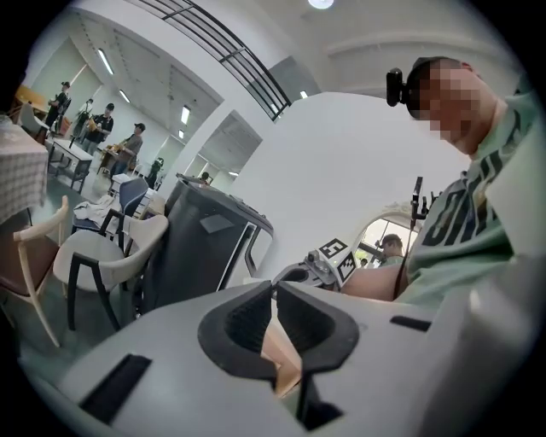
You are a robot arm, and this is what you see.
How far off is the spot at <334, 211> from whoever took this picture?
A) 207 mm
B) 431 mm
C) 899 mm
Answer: C
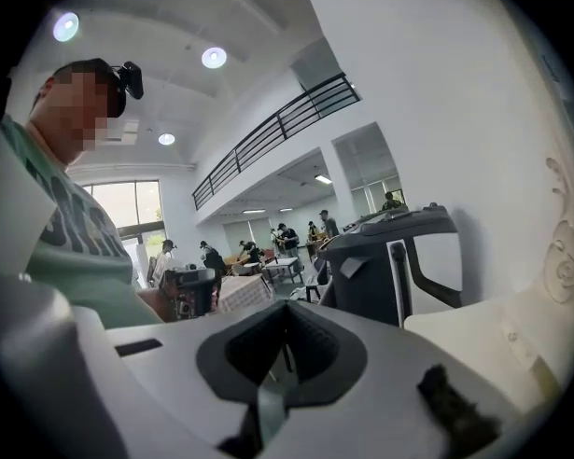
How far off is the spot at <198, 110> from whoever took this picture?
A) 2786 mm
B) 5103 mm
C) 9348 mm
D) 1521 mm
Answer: A
